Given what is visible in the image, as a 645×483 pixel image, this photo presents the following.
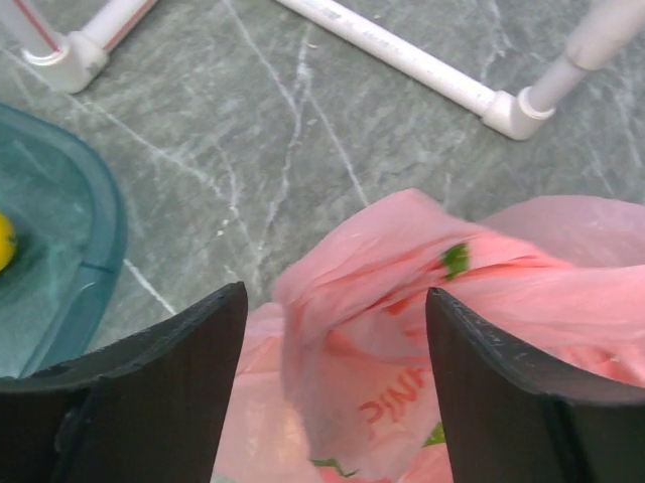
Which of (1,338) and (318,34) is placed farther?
(318,34)

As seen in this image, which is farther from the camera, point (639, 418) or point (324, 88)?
point (324, 88)

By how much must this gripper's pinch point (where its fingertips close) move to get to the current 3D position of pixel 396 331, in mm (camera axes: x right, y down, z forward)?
(25, 18, 25)

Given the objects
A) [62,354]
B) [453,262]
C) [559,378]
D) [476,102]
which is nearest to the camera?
[559,378]

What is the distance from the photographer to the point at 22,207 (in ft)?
1.208

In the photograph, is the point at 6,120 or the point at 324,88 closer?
the point at 6,120

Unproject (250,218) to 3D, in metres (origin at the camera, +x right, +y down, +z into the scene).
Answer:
(-0.060, -0.019, 0.373)

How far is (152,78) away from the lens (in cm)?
40.8

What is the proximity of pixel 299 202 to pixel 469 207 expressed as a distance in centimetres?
15.1

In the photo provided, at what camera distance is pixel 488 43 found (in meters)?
0.437

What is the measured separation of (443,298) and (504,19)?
0.437 m

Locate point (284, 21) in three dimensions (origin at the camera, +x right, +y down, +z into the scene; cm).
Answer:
(-3.6, -21.8, 43.3)

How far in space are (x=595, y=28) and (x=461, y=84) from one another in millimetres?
131

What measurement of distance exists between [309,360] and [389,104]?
0.998ft

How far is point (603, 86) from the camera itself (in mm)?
429

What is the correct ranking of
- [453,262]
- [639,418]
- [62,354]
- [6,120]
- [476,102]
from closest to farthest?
[639,418], [453,262], [62,354], [6,120], [476,102]

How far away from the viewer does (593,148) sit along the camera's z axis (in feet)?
1.335

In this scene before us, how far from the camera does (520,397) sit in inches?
2.54

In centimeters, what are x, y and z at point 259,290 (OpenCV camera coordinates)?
(-5.0, 3.9, 35.6)

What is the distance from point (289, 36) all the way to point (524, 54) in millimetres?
241

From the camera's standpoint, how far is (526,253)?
16.7 centimetres

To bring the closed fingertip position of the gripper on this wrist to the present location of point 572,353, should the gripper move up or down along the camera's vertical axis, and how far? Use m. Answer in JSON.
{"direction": "down", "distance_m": 0.028}

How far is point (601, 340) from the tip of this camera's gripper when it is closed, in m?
0.109

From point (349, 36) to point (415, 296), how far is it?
0.321 metres

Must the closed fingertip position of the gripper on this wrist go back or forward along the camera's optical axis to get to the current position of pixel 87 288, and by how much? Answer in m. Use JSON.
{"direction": "forward", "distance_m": 0.120}

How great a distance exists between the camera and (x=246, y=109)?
403 millimetres

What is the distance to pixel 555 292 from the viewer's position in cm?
16.1
